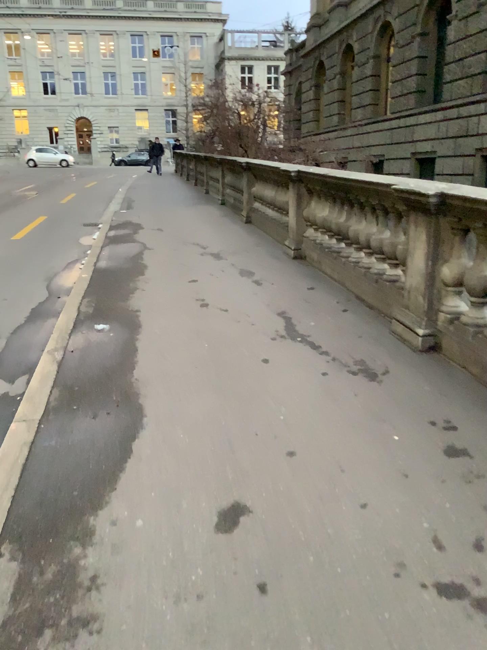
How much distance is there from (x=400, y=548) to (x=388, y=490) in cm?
34

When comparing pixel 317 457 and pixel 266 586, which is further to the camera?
pixel 317 457

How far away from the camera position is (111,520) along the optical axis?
216 cm

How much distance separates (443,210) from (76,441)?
2607 millimetres

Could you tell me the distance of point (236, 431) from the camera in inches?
109

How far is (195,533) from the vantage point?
2.07m

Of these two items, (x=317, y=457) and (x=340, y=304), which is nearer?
(x=317, y=457)

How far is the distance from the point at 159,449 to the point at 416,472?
1206 millimetres

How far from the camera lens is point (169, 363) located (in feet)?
11.9

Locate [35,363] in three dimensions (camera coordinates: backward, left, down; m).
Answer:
(-3.88, 1.50, 0.33)

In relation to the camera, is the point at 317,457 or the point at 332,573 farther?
the point at 317,457

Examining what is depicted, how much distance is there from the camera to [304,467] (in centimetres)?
246

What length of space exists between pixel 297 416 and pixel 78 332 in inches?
84.4

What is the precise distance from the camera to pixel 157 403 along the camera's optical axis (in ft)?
10.1

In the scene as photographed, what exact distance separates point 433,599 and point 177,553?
892 millimetres

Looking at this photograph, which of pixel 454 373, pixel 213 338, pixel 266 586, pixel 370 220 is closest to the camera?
pixel 266 586

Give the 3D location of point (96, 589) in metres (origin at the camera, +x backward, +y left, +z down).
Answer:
(-1.83, 0.50, 0.92)

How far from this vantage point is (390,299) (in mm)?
4070

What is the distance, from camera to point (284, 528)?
209 cm

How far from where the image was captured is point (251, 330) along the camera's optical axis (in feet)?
13.6

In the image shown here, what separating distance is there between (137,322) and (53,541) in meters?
2.49

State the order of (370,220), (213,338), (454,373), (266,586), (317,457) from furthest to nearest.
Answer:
(370,220) → (213,338) → (454,373) → (317,457) → (266,586)

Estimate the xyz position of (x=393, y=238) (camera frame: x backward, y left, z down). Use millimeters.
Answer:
(-4176, -1173, -616)
